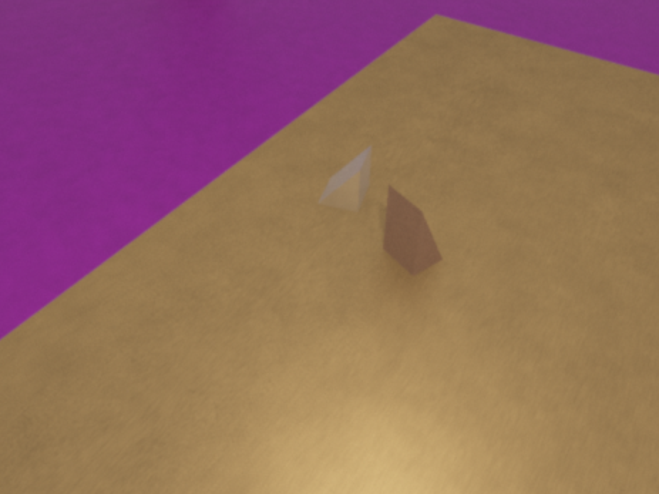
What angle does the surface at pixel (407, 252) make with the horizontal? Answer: 90 deg.
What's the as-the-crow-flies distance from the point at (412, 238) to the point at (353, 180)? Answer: 12.5 cm.
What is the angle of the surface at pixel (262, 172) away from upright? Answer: 90 deg.
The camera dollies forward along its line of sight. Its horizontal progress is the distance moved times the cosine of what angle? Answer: 44 deg.
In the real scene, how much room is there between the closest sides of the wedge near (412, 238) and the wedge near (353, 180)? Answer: 7.2 cm.
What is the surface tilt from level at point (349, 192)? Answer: 90 deg.
